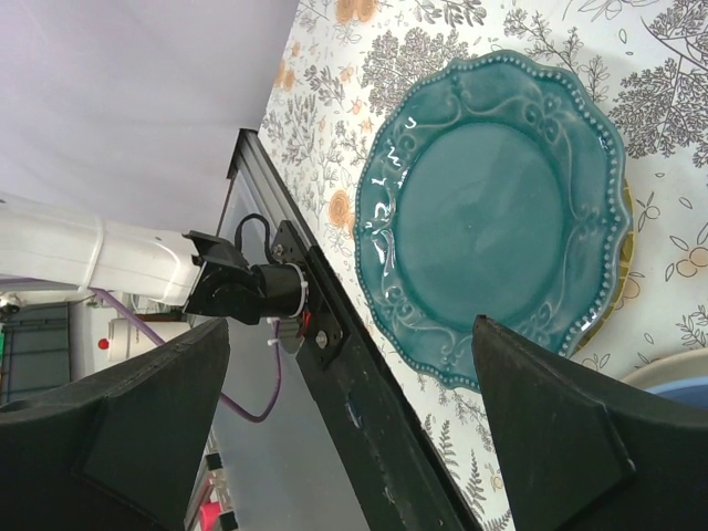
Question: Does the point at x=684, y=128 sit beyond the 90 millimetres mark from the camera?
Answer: Yes

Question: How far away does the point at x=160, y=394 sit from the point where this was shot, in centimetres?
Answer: The depth is 9.5 centimetres.

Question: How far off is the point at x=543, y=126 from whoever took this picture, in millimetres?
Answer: I'd estimate 230 millimetres.

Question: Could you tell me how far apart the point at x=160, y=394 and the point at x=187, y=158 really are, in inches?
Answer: Roughly 25.9 inches in a straight line.

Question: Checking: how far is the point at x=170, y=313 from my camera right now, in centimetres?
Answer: 97.3 centimetres or so.

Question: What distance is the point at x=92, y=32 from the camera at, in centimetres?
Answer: Estimated at 51.1 centimetres.

